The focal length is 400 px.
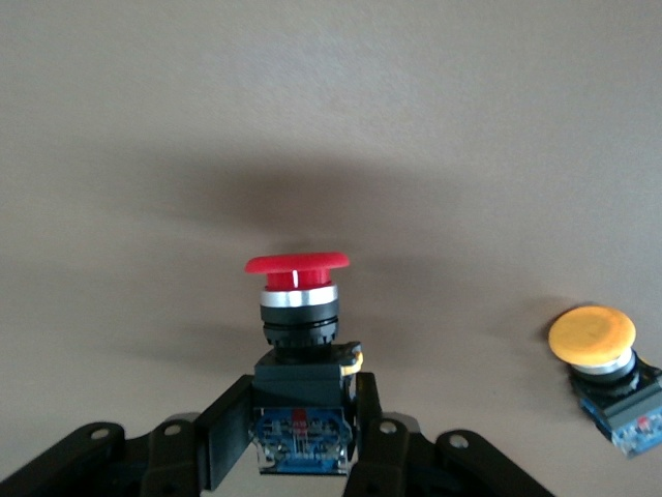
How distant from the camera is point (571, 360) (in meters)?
0.203

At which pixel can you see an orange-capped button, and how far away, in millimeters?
(594,342), 199 millimeters

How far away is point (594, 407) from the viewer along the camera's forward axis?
21.4 cm

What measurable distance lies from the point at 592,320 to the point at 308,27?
0.201 m

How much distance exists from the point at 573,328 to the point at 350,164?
146 mm

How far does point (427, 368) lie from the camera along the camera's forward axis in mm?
225

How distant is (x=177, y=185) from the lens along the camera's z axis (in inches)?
7.52

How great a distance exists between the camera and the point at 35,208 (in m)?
0.191

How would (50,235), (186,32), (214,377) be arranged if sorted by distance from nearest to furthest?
(186,32)
(50,235)
(214,377)

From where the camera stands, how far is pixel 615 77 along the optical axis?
18.5 cm

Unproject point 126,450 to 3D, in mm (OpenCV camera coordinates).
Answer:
(-55, 54, 106)

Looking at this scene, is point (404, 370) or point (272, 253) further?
point (404, 370)

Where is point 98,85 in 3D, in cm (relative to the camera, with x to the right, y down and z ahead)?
(-10.5, -7.3, 17.7)

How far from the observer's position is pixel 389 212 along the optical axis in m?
0.199

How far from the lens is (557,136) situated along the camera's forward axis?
0.192 metres

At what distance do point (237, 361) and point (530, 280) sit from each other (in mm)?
164

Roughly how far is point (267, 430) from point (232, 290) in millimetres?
84

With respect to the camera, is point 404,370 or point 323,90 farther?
point 404,370
